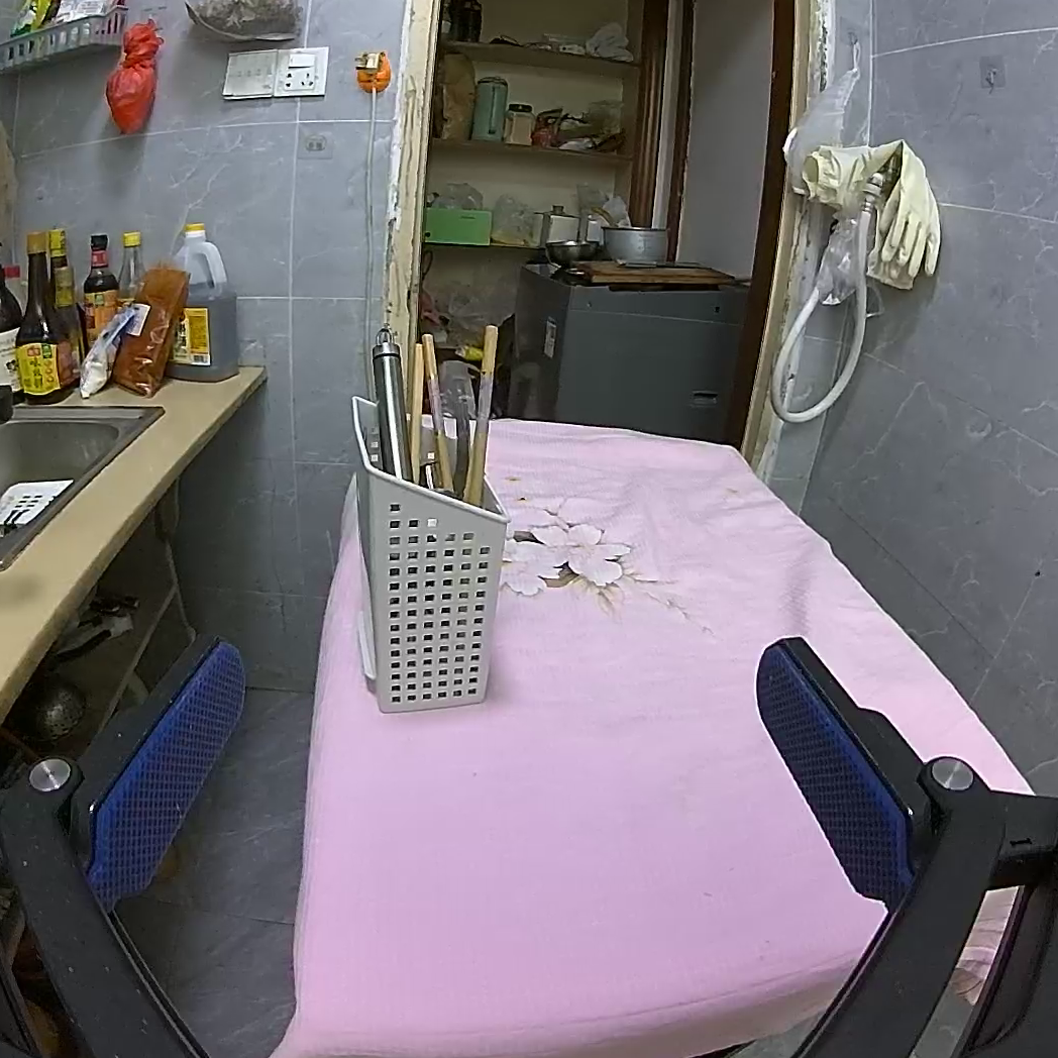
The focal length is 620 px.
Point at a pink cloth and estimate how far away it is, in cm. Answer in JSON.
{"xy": [587, 871], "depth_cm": 26.5}
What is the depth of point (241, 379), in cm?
93.8
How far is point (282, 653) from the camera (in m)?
1.236
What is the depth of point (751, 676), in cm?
41.3
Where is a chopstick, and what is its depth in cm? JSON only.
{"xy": [440, 447], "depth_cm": 39.9}
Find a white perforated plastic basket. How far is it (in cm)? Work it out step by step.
Location: (435, 552)
Edge pixels: (364, 555), (503, 550)
Size in pixels = √((503 − 364)² + (555 − 550)²) = 139 px
Physical size ≈ 7.4 cm
Distance = focal length × physical size ÷ size in pixels = 620 × 7.4 ÷ 139 = 33.0 cm
